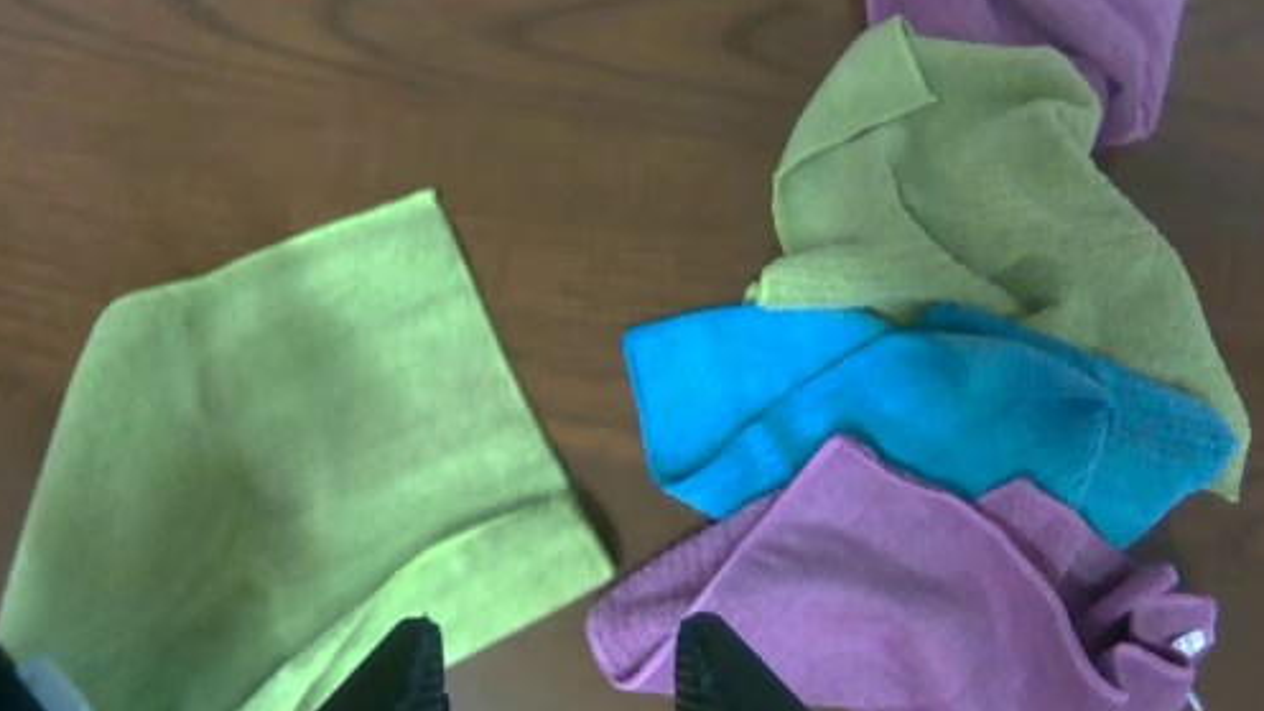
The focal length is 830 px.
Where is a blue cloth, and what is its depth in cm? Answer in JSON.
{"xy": [979, 401], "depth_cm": 38.2}
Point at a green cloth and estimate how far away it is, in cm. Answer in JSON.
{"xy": [946, 200], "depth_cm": 40.3}
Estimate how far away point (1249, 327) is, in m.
0.438
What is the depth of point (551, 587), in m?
0.411
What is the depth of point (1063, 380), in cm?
37.4
